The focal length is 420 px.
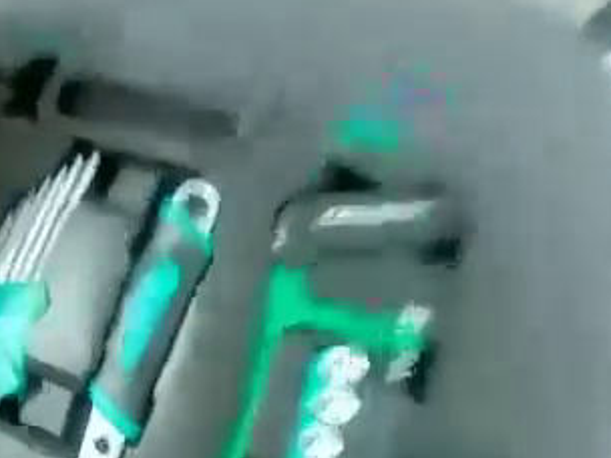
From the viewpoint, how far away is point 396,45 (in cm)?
29.9

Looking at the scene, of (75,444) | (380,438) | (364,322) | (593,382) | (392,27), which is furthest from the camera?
(392,27)

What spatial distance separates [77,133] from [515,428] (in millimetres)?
283

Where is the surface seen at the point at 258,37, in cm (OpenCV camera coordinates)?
(-3.2, -13.4, 27.2)

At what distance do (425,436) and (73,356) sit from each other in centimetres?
15.8

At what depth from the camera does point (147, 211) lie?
0.183 meters

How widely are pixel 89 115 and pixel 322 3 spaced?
0.201m

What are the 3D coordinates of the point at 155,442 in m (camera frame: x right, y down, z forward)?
(-0.061, 0.082, 0.145)

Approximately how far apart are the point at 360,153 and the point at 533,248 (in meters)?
0.134

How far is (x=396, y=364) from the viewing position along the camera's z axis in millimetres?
180

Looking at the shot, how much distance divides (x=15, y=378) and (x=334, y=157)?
18.0cm

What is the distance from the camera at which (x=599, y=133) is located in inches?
13.43

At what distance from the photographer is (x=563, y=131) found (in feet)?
1.044

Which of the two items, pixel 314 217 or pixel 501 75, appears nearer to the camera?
pixel 314 217

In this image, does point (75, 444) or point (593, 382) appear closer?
point (75, 444)

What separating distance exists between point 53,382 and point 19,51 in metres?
0.211

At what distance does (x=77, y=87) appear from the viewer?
201 mm

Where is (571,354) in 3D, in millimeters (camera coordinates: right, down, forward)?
(177, 74, 232)

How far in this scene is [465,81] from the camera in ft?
0.993

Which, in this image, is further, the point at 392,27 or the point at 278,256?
the point at 392,27

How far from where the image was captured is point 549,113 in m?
0.322

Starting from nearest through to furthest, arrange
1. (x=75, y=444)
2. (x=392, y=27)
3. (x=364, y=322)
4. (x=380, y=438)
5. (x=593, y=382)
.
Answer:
(x=75, y=444)
(x=380, y=438)
(x=364, y=322)
(x=593, y=382)
(x=392, y=27)

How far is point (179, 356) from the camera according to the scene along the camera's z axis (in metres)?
0.160
